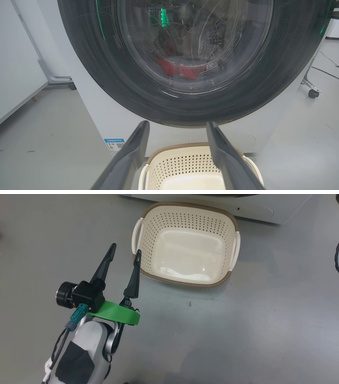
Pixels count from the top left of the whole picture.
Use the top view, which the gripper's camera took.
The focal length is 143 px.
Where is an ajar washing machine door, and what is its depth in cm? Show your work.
Pixel: (90, 66)
Endpoints: (82, 63), (307, 63)
Apparent size = 307 - 82 = 225 px
True size ~ 43.7 cm
Depth = focal length * true size / apparent size = 143 * 43.7 / 225 = 27.8 cm
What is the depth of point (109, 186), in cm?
5.8
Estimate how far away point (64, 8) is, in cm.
19.0
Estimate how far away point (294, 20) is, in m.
0.237
